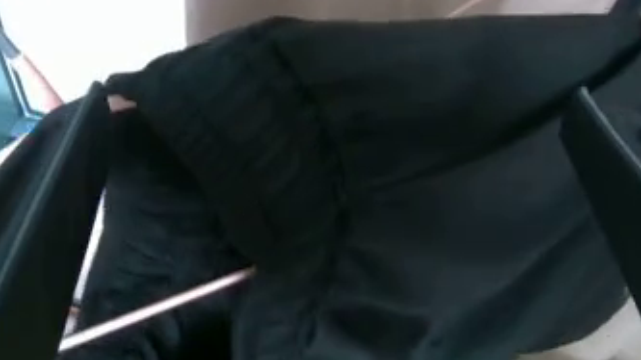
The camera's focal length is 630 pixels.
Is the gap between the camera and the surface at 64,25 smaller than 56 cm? Nope
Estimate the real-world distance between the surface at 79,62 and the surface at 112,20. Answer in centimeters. Around 19.2 cm
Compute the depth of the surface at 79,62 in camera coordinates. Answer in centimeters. Around 136.3 cm
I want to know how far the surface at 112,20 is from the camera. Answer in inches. Around 48.3 in
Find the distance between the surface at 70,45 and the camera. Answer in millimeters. Around 1321 mm
